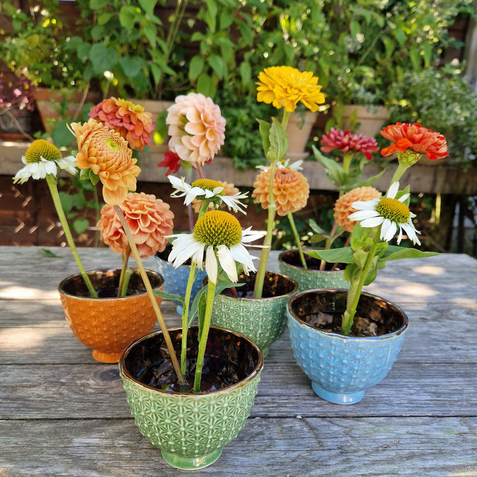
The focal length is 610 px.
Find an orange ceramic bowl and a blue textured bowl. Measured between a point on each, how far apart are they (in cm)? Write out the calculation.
Orange ceramic bowl: at (109, 311), depth ≈ 66.9 cm
Blue textured bowl: at (340, 351), depth ≈ 60.8 cm
Gap across the image ≈ 24.5 cm
Depth gap = 66.9 − 60.8 = 6.1 cm
Total distance = √(gap across the image² + depth gap²) = √(24.5² + 6.1²) = 25.2 cm
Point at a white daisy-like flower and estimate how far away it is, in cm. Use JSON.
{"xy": [216, 245], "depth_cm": 50.9}
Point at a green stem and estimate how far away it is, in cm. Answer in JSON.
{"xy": [151, 293], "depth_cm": 57.0}
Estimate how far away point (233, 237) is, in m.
0.511
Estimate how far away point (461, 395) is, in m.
0.679
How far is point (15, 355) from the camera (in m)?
0.732
